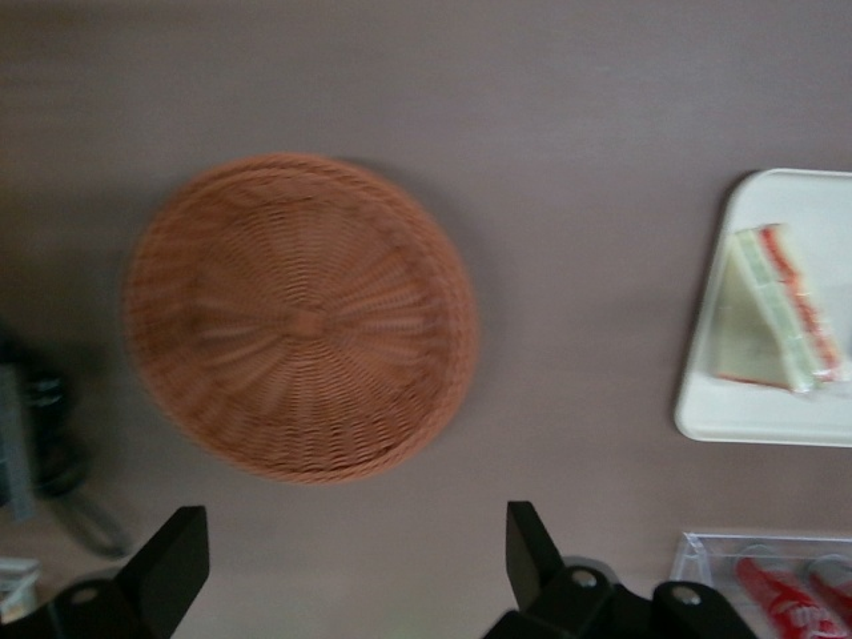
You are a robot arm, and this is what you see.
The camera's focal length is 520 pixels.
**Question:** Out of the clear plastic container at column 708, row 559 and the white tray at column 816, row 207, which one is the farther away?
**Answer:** The clear plastic container.

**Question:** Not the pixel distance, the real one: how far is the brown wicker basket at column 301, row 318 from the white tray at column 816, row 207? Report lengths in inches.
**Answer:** 18.3 in.

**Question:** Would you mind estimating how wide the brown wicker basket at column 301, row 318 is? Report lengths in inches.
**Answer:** 11.4 in.

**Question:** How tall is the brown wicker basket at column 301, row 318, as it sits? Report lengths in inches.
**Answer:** 2.3 in.

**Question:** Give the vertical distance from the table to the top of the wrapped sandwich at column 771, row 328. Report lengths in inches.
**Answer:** 3.6 in.

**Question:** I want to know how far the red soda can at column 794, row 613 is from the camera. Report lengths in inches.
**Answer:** 20.3 in.

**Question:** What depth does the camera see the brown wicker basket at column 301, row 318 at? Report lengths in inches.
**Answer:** 18.3 in.

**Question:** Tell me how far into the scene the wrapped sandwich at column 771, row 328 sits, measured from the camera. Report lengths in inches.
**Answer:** 19.0 in.

